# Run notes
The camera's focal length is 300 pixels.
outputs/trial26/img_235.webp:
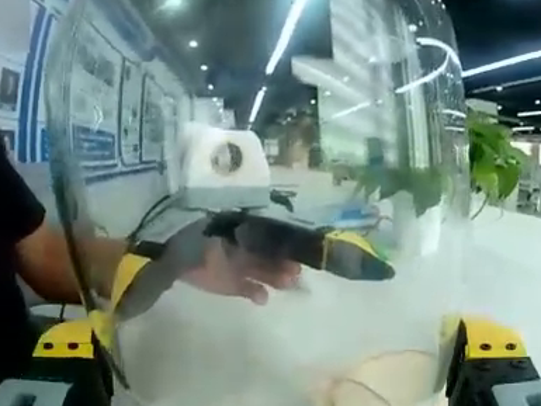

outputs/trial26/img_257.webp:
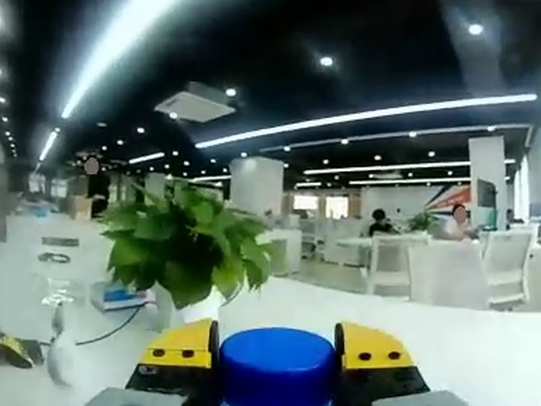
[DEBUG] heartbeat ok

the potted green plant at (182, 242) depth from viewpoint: 50.9 cm
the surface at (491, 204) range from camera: 321.4 cm
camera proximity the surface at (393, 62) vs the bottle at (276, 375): the bottle at (276, 375)
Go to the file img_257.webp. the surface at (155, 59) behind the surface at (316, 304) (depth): 206.2 cm
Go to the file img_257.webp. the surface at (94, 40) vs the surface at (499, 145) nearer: the surface at (94, 40)
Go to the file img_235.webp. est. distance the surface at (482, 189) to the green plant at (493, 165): 5.0 cm
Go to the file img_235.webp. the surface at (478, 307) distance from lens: 30.7 cm
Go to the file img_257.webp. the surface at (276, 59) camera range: 301.2 cm
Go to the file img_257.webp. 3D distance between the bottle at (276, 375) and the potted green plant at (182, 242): 45.9 cm
